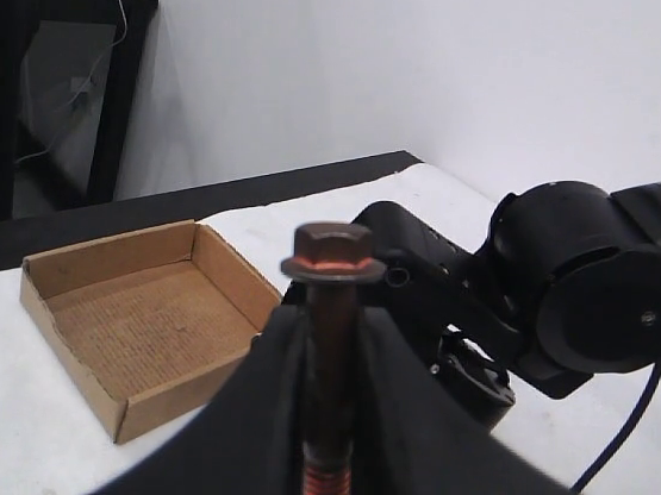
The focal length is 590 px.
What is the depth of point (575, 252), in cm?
23.7
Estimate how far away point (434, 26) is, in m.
0.906
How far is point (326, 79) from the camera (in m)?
1.068
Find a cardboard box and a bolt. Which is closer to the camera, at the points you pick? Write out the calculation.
Cardboard box: at (148, 315), depth ≈ 47.4 cm
Bolt: at (331, 259), depth ≈ 10.4 cm
Depths: 10.4 < 47.4
Answer: bolt
